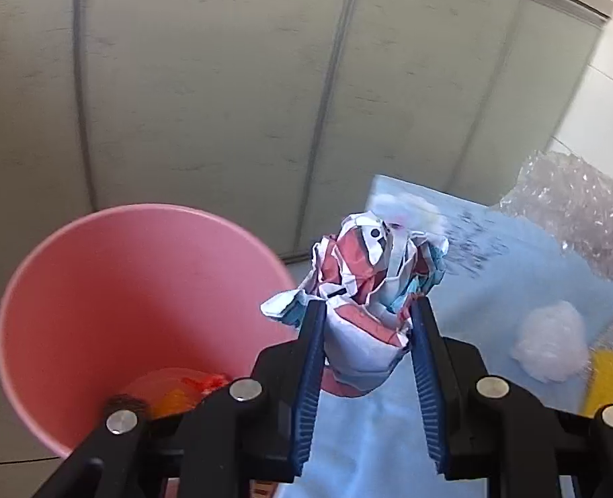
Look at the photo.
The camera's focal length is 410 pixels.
[request] What distance separates the crumpled red-and-white paper ball at column 373, row 270 from the camera? [centimetres] Round it.
[reply] Somewhere near 13 cm.
[request] The round pink plastic bin at column 137, row 290 or the spot at column 536, row 442: which one is nearer the camera?
[reply] The spot at column 536, row 442 is closest.
[request] Work out how far the spot at column 466, row 275 is from the camera's viewpoint. [centimetres] Round it.
[reply] Roughly 35 cm from the viewpoint.
[request] Find the depth of the spot at column 440, row 382. [centimetres] Round it.
[reply] 8 cm or so.
[request] Need depth of the spot at column 581, row 234 from the camera. [centimetres] Round it.
[reply] Close to 15 cm.
[request] At what distance from the camera does the spot at column 44, row 13 appear? [centimetres] Round it.
[reply] Depth: 39 cm.
